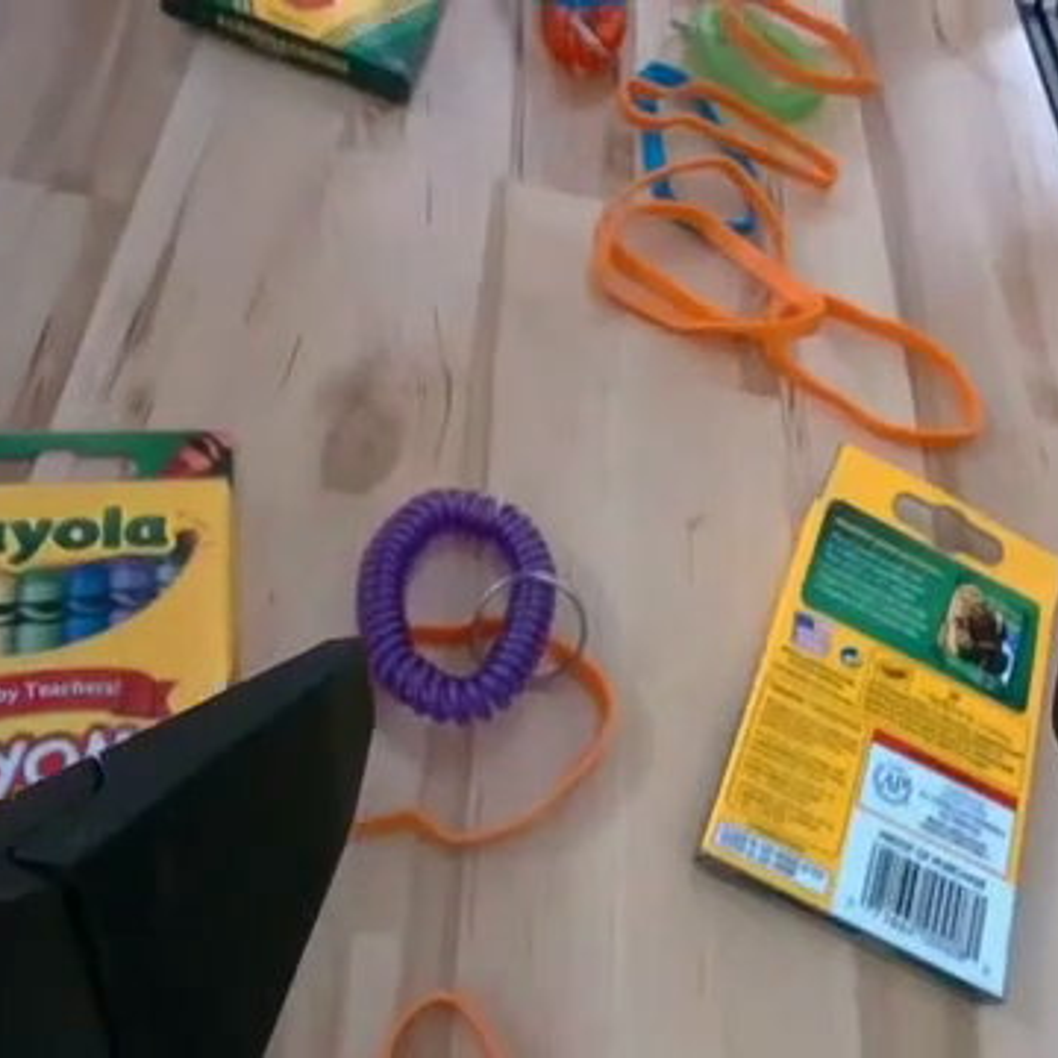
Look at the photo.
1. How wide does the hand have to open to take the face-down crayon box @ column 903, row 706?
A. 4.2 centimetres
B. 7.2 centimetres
B. 7.2 centimetres
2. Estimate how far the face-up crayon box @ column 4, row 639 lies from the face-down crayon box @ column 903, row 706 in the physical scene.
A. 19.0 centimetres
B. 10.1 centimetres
A. 19.0 centimetres
